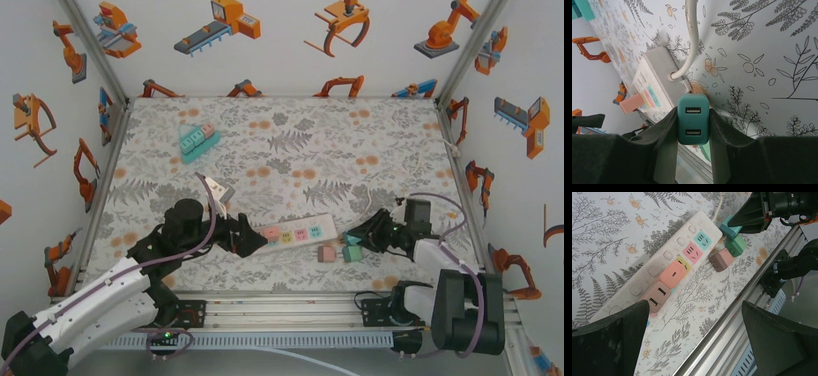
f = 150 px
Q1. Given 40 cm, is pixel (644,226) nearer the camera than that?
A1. yes

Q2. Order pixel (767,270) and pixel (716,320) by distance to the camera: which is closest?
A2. pixel (716,320)

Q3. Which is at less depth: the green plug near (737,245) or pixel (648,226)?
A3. pixel (648,226)

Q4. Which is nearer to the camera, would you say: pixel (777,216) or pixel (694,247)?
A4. pixel (694,247)

